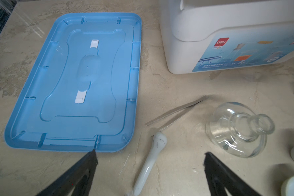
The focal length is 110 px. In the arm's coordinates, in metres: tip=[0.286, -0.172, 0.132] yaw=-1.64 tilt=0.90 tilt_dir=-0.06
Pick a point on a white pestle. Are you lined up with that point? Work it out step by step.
White pestle: at (150, 164)
Going straight down, the gripper lands at: (149, 155)
Gap right in the image ≈ 0.002 m
Gap up in the image ≈ -0.013 m
Image right, in the arm's axes = (cos(yaw), sin(yaw)) = (cos(-1.64), sin(-1.64)) = (-0.069, -0.998)
Image up, in the arm's axes = (-sin(yaw), cos(yaw)) = (0.998, -0.069)
Move = gap right · image right + gap up · image up = 0.002 · (-0.069, -0.998) + (-0.013) · (0.998, -0.069) = (-0.013, -0.001) m
New position = tip + move = (0.286, -0.172) + (-0.013, -0.001) = (0.273, -0.173) m
Length of the move = √((-0.013)² + (-0.001)²) = 0.013 m
Lined up (within 0.02 m)? 0.013 < 0.02, so yes
